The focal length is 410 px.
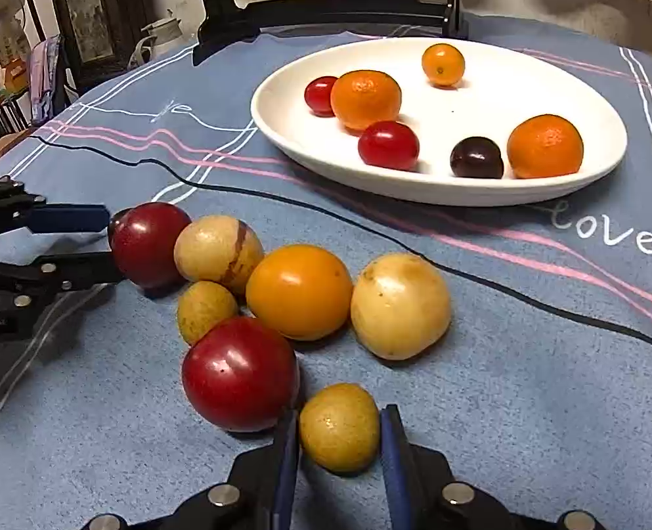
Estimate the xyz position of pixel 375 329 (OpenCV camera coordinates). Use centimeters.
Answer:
(1.7, 2.2, 13.4)

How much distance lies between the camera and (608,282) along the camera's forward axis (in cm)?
14.9

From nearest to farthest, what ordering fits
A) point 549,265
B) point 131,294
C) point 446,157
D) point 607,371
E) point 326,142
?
point 607,371, point 549,265, point 131,294, point 446,157, point 326,142

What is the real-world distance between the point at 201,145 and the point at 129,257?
151 millimetres

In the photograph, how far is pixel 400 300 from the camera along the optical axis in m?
0.130

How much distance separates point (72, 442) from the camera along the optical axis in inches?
5.28

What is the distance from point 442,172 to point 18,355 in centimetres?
26.1

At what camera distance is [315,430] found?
10.8 centimetres

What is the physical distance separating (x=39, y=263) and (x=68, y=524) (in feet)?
0.387

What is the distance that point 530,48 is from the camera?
14.88 inches

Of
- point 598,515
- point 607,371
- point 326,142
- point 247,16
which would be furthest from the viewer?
point 247,16

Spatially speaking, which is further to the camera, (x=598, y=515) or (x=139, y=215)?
(x=139, y=215)

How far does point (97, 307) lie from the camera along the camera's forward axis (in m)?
0.189

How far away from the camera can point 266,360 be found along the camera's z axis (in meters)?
0.122

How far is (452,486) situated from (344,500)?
53 mm

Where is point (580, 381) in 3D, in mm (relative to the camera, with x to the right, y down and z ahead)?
(95, 41, 124)

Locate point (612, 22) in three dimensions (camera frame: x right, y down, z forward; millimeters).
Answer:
(696, -646, 685)

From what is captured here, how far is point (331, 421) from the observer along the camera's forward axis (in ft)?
0.352

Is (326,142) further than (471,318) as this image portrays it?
Yes

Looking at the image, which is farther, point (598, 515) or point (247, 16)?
point (247, 16)

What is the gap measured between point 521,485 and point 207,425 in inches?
4.46

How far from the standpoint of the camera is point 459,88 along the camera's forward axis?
302 millimetres

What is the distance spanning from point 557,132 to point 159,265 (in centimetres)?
20.7
